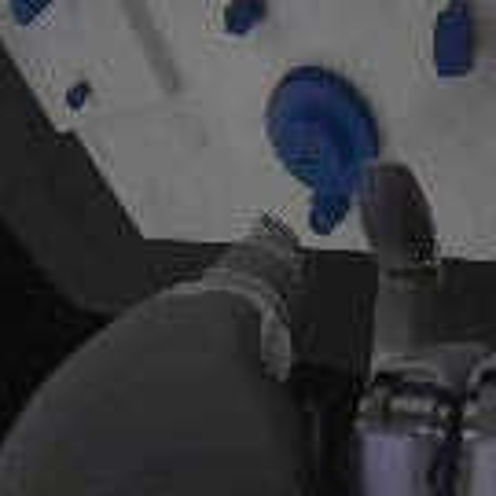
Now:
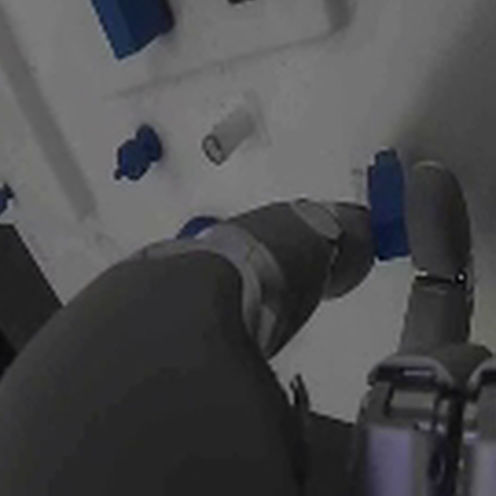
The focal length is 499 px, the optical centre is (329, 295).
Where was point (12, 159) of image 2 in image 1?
[95, 49]
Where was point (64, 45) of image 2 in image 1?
out of view
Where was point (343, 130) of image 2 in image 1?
out of view
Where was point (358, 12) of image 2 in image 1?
out of view
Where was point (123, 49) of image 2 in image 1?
out of view
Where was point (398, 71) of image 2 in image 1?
out of view
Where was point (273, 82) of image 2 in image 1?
out of view
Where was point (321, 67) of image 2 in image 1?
out of view
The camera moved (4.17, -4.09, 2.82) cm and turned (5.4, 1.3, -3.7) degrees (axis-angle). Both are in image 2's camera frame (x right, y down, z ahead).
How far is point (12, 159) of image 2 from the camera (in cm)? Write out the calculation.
In image 1: (95, 49)
Lens distortion: too large to triangulate
Depth: about 25.3 cm
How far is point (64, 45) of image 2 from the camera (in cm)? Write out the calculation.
In image 1: out of view, so can't triangulate
Depth: about 19.3 cm
